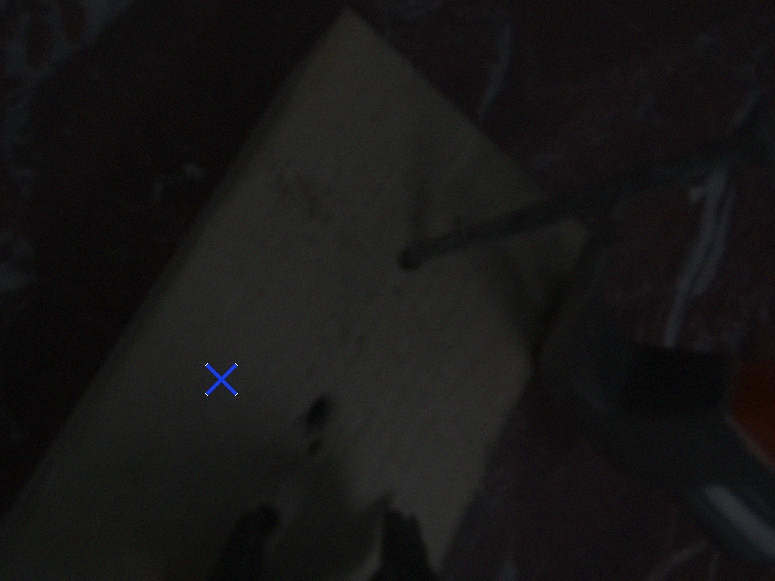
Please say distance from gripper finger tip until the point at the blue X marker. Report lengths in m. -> 0.03 meters.
